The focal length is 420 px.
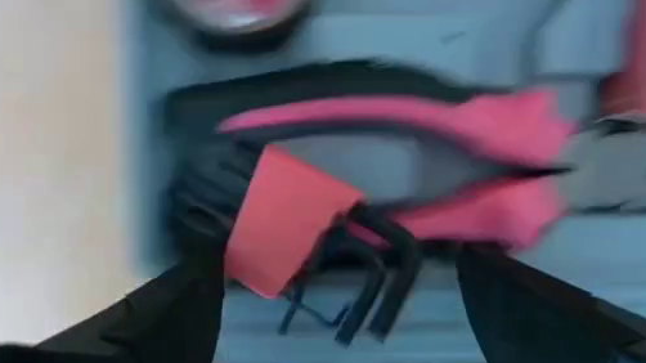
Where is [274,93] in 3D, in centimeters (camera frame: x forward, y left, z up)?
(12.2, 1.4, 2.5)

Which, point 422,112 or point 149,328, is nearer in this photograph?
point 149,328

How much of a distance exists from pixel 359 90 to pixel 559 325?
3.02 inches

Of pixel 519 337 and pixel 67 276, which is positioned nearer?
pixel 519 337

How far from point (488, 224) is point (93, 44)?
0.435 ft

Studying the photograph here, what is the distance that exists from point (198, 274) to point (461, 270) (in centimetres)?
6.5

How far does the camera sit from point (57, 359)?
4.1 cm

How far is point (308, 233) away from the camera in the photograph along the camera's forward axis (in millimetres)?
107

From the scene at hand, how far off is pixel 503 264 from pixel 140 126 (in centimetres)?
11.1

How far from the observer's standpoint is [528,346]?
0.259 ft

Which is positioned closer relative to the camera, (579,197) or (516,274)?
(516,274)

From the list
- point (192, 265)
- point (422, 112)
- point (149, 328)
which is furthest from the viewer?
point (422, 112)

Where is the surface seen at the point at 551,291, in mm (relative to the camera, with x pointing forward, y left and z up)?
(82, -45, -22)

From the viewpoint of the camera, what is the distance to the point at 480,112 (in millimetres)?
119

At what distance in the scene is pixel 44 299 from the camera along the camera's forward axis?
13.5cm

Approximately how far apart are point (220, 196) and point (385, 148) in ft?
0.165

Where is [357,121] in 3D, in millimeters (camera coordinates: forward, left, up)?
(121, -10, 17)

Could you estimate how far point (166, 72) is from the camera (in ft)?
0.417

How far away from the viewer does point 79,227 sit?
0.135 meters

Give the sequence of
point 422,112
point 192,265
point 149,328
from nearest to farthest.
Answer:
point 149,328
point 192,265
point 422,112

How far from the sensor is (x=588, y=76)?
0.123m

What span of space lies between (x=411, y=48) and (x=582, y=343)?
0.087 meters

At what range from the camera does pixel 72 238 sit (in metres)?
0.135
